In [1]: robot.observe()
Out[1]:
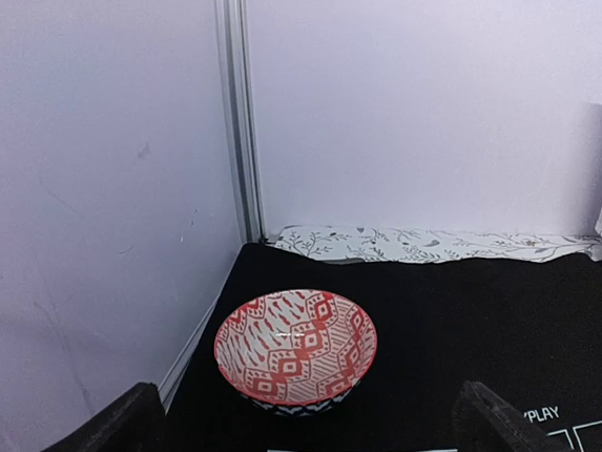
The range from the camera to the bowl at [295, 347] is 29 centimetres.
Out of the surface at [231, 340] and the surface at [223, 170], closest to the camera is the surface at [231, 340].
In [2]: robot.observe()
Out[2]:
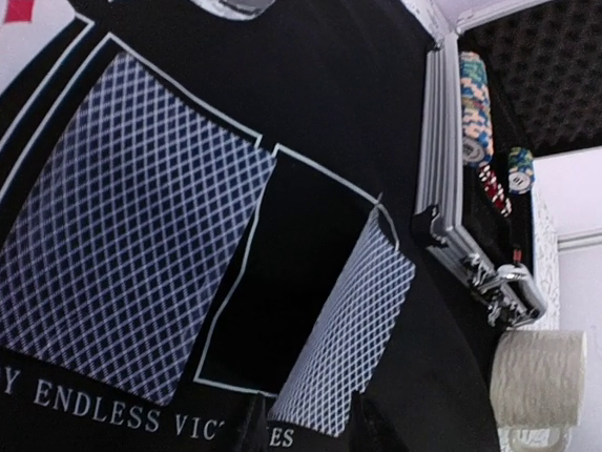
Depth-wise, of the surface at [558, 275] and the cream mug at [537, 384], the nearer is the cream mug at [537, 384].
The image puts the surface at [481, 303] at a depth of 26 centimetres.
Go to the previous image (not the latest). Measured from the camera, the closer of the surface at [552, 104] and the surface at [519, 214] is the surface at [552, 104].
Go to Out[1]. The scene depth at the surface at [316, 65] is 43 centimetres.
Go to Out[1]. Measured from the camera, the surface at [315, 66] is 43 centimetres away.
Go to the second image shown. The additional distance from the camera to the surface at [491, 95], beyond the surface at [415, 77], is 5 centimetres.
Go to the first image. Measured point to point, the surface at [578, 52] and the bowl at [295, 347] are 50 centimetres apart.
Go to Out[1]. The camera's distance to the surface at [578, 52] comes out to 33 centimetres.
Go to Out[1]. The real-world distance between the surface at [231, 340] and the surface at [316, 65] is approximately 35 centimetres.
